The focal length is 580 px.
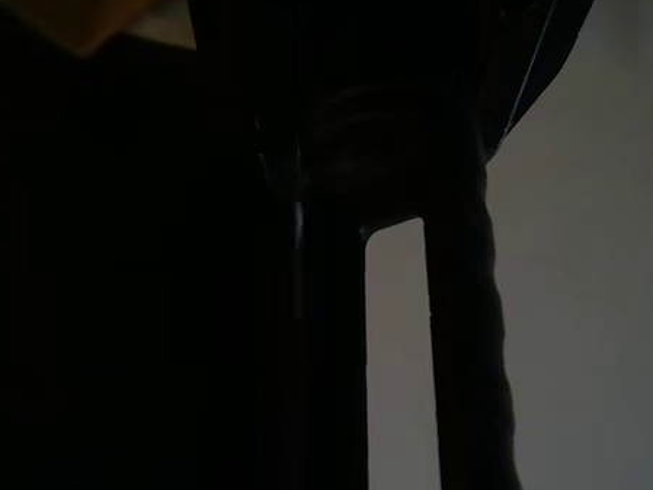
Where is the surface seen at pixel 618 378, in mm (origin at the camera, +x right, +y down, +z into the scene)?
(189, 87, 374)

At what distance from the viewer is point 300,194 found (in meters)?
0.072

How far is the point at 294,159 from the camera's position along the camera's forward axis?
0.074 metres

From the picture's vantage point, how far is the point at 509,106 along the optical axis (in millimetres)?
74

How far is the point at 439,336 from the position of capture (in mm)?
61

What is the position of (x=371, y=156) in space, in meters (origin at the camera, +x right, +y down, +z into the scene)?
(0.005, -0.010, 0.067)

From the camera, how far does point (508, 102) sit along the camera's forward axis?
0.242ft

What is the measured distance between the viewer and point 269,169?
2.92 inches

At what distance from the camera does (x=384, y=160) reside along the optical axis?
0.217 feet

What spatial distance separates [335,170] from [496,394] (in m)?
0.030

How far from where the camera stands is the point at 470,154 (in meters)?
0.066

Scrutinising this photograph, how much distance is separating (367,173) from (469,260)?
0.015m

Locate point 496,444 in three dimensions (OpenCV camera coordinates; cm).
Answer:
(1.7, 2.0, 5.7)

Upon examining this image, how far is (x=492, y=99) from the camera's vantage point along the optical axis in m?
0.072
